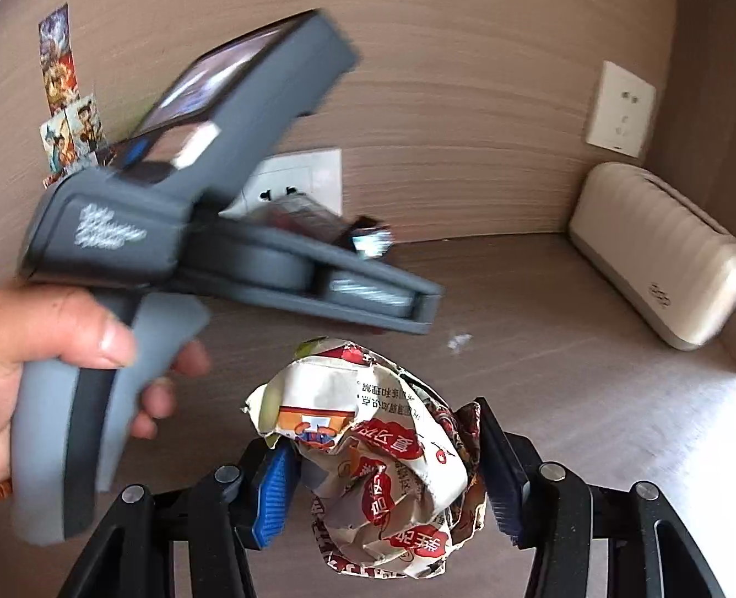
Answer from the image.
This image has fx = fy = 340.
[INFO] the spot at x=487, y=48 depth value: 17.7 centimetres
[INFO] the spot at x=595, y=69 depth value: 18.8 centimetres
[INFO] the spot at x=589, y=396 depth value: 16.2 centimetres
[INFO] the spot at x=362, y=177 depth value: 23.0 centimetres
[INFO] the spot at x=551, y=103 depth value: 21.0 centimetres
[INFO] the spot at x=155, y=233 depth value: 6.5 centimetres
